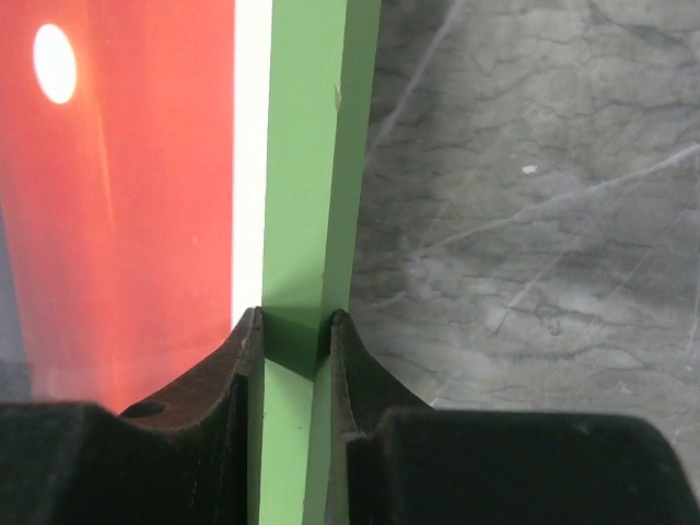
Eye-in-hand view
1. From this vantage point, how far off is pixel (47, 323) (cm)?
21.7 cm.
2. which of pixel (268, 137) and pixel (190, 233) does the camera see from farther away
Pixel (190, 233).
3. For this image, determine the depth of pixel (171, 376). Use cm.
18.4 cm.
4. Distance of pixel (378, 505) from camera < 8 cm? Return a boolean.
True
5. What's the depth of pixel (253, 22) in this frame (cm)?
12.6 cm.
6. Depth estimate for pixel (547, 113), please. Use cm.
15.4 cm.
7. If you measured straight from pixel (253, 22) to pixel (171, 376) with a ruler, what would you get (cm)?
13.3 cm.
